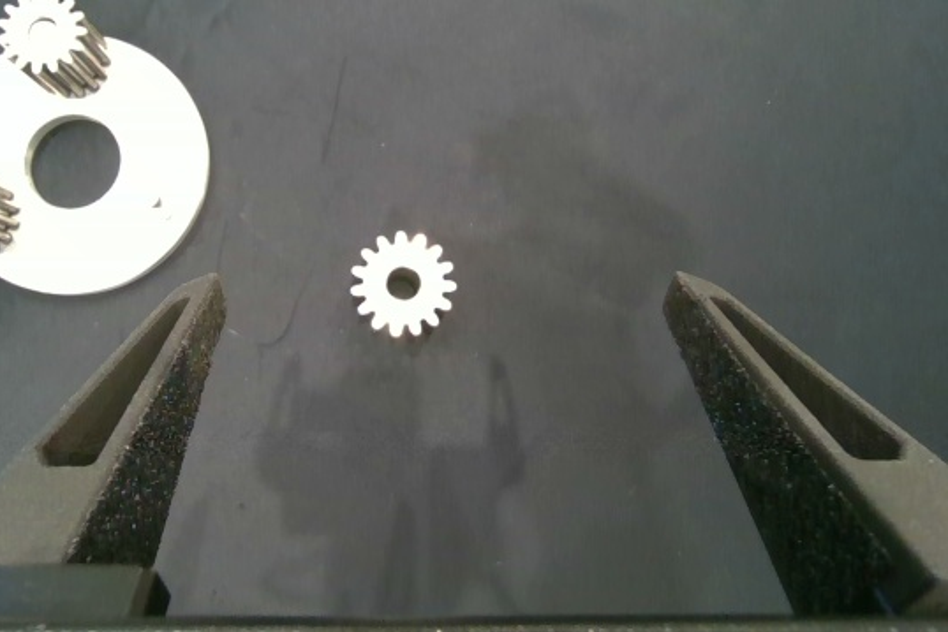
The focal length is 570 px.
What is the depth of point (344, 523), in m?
0.288
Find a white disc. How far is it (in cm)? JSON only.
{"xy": [85, 249], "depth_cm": 28.8}
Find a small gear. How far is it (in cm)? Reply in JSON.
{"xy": [402, 263], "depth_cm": 26.9}
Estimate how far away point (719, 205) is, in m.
0.308
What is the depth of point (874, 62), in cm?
31.8
